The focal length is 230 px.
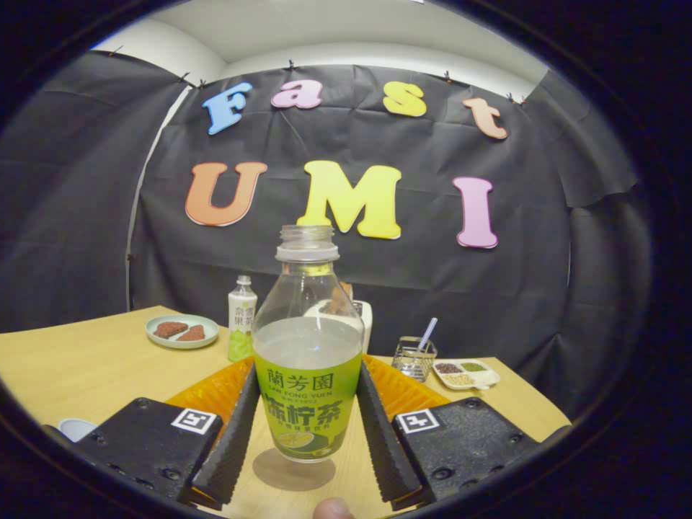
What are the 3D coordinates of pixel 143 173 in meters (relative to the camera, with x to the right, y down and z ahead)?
(-0.874, -0.461, 0.660)

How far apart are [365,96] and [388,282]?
30.76 inches

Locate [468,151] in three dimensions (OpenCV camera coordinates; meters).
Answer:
(0.435, -0.415, 0.625)

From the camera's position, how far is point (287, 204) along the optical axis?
64.8cm

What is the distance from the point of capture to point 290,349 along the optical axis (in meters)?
0.096

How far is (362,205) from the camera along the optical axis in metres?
0.645

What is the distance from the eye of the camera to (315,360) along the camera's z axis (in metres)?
0.095

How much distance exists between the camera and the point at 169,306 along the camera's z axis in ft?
2.086

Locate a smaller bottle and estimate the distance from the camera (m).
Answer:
(241,317), 0.383 m

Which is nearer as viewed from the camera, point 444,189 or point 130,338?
point 130,338

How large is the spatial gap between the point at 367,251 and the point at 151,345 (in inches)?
23.64

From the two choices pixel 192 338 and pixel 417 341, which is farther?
pixel 417 341

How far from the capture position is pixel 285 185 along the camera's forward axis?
2.142 feet

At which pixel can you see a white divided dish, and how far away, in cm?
[466,375], 38.3 cm

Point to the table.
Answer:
[81,367]

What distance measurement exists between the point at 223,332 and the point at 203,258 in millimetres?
291

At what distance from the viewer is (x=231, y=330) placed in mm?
380

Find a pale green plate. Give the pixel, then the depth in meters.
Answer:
(182, 339), 0.382 meters

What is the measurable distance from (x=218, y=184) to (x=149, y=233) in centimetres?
36.6

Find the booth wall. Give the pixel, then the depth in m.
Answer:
[419, 279], 0.616 m

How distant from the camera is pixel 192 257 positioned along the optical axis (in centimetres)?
63.5

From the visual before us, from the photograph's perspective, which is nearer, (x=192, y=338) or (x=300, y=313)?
(x=300, y=313)
